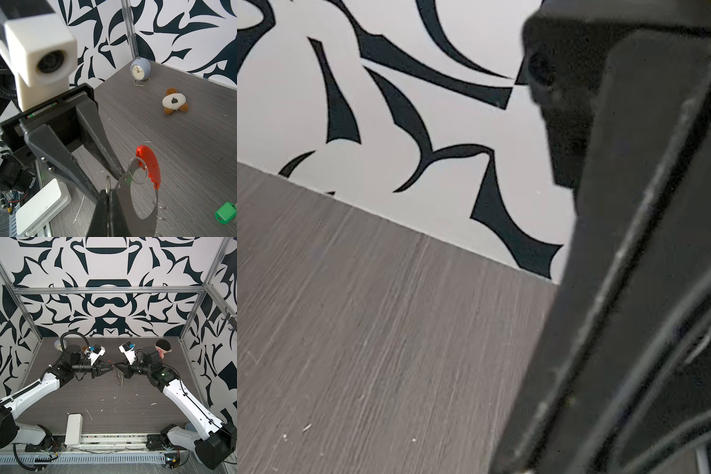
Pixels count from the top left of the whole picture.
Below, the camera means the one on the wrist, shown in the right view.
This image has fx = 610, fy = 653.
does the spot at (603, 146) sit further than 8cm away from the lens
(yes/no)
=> yes
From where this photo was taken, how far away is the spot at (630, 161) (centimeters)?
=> In camera coordinates, the spot at (630, 161) has a depth of 10.0cm.
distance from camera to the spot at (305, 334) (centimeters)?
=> The spot at (305, 334) appears at a camera distance of 50.9cm.
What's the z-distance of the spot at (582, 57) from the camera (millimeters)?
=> Looking through the camera, the spot at (582, 57) is about 126mm away.
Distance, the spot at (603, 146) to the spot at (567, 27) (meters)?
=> The vector from the spot at (603, 146) to the spot at (567, 27) has a length of 0.032m.
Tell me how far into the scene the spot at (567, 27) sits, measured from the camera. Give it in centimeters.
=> In camera coordinates, the spot at (567, 27) has a depth of 12.5cm.
